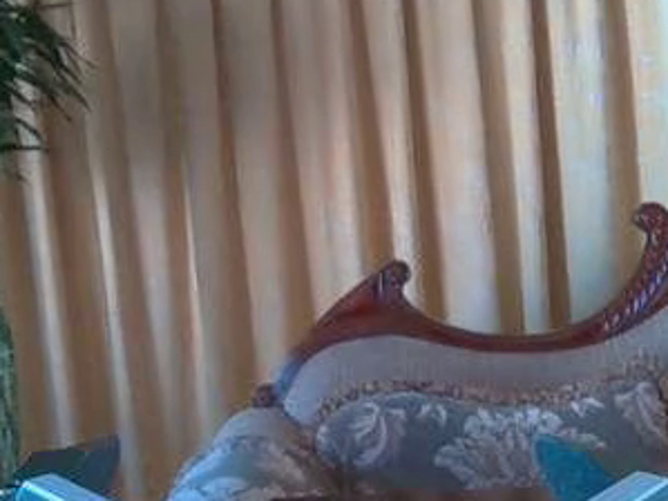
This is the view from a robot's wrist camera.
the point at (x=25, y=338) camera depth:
2.6 m
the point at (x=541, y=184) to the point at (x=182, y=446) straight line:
1.3 m
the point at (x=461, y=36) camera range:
2.4 m
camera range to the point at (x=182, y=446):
2.6 m
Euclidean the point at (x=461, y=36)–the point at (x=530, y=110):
0.3 m
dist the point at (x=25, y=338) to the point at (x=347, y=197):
1.0 m
